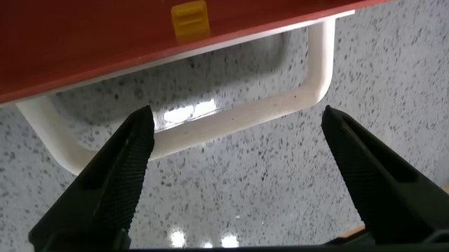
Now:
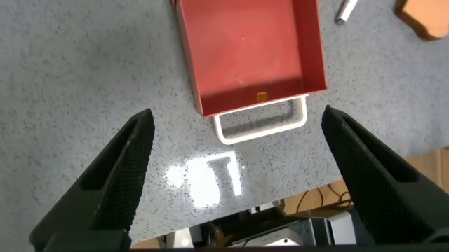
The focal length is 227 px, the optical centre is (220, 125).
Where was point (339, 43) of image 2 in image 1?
[408, 9]
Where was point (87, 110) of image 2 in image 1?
out of view
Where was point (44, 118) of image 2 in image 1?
out of view
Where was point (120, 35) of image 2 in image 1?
out of view
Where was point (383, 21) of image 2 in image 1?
out of view
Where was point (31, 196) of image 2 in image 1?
out of view
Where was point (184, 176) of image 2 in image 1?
out of view
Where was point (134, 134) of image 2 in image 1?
on the gripper
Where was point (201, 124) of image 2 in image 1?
hidden
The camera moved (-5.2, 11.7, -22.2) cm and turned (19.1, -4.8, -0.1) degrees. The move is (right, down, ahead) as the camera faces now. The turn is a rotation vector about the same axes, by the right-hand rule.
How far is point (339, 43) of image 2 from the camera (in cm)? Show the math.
Same point in image 1: (408, 9)
Lens distortion: small
With the camera's turn undone = (408, 9) rotated by (-19.1, 4.8, 0.1) degrees = (420, 89)
Parallax in x = 420 - 339 = 81 px
Pixels from centre = 420 - 220 = 200 px
Depth = (focal length * move right - pixels from centre * move ahead) / parallax = (227 * (-5.2) - 200 * (-22.2)) / 81 = (-1180.4 - (-4440)) / 81 = 3259.6 / 81 = 40.2 cm
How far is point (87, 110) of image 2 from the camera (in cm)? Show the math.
Same point in image 1: out of view, so can't triangulate
Depth by eye ~ 32.0 cm
